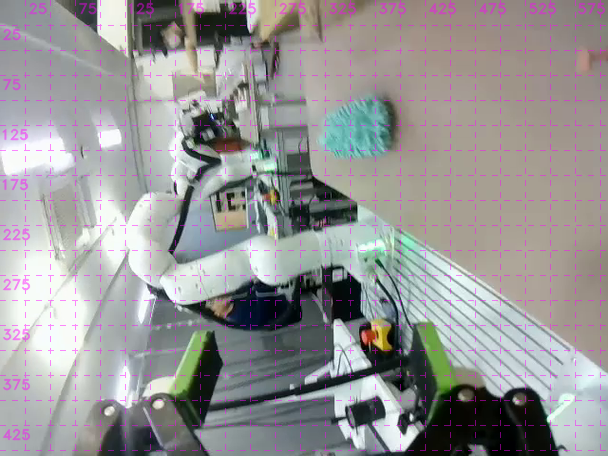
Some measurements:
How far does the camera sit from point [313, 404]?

3.13 m

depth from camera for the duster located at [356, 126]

0.64 m

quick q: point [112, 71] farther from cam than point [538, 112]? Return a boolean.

true

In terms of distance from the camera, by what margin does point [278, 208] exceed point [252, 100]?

0.40 m

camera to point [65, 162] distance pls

2.51 m

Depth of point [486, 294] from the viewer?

0.60 m

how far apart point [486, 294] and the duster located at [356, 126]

0.42 m

